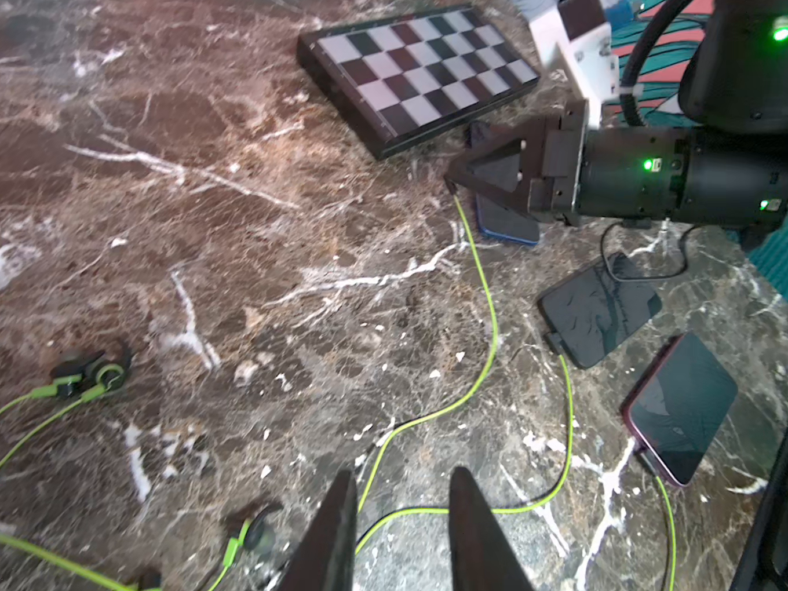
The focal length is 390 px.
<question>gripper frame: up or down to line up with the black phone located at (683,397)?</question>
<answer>Down.</answer>
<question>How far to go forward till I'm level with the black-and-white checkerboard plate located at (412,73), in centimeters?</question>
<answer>39.8 cm.</answer>
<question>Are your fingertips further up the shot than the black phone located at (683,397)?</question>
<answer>No.</answer>
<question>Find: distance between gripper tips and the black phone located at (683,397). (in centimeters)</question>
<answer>38.6 cm.</answer>
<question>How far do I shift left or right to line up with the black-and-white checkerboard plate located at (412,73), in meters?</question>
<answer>Right: 0.012 m.</answer>
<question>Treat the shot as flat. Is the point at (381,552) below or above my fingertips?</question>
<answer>Below.</answer>
